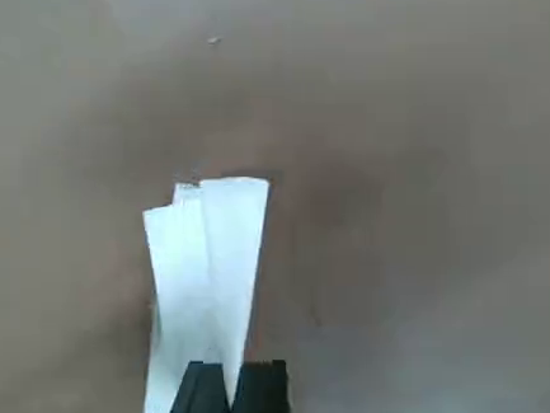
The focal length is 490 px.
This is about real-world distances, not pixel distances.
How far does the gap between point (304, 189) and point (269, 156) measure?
1.7 cm

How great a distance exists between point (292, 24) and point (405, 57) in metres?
0.039

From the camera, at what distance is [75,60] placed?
0.517 feet

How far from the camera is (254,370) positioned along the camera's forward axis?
0.442ft

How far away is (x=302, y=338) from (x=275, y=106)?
93 mm

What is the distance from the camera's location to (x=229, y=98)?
0.540ft

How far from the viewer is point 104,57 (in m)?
0.158

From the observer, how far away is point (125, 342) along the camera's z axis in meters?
0.193

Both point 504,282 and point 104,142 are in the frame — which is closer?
point 104,142

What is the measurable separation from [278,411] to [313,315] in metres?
0.081

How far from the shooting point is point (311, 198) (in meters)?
0.178

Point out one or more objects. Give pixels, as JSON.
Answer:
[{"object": "tissue", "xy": [202, 267]}]

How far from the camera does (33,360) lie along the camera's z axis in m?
0.193

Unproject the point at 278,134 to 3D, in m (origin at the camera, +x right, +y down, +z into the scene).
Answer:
(0.001, -0.025, 0.169)

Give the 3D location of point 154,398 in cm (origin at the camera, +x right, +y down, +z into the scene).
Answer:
(-4.9, 7.8, 19.5)

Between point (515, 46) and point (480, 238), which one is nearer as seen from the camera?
point (515, 46)

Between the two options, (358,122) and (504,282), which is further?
(504,282)

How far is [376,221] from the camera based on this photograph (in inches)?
7.17
